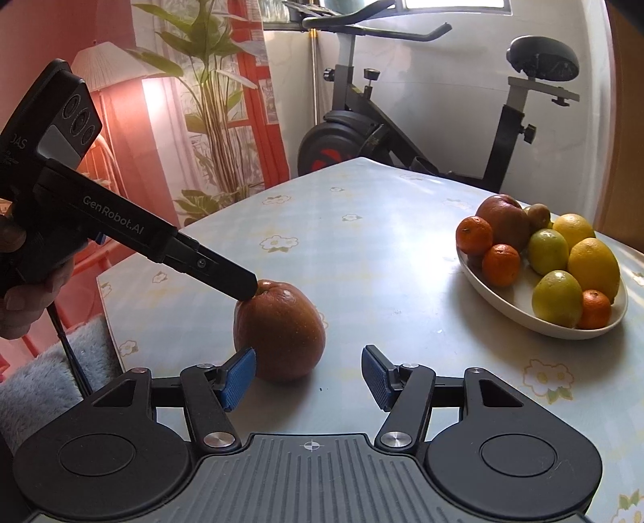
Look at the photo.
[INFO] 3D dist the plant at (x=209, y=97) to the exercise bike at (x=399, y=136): 0.582 meters.
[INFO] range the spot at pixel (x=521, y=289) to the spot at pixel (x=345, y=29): 0.919 meters.
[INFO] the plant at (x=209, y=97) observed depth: 0.648 meters.
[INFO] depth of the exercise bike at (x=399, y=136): 0.842 meters.
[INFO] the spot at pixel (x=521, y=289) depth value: 0.226 meters.
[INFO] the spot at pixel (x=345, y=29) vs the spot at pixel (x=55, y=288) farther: The spot at pixel (x=345, y=29).
